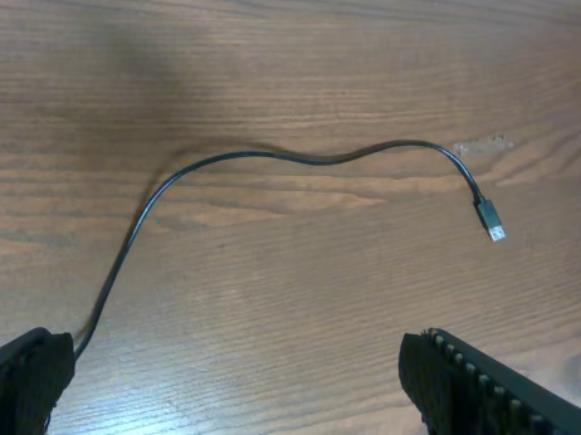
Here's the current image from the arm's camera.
- the small plug distance along gripper axis: 294 millimetres
- L/R offset to the small plug: right: 246 millimetres
